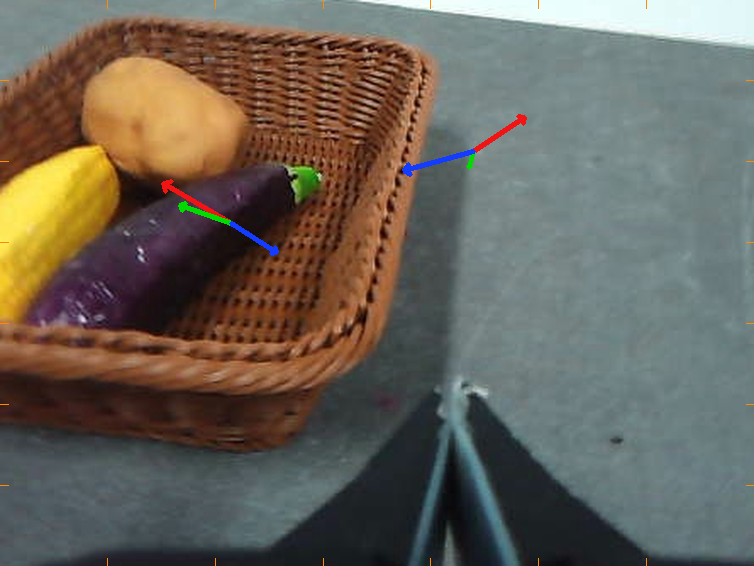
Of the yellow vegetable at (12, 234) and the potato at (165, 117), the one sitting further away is the potato.
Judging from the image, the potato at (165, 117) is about 80 mm long.
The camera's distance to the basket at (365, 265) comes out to 257 mm.
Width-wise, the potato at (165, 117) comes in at 54 mm.
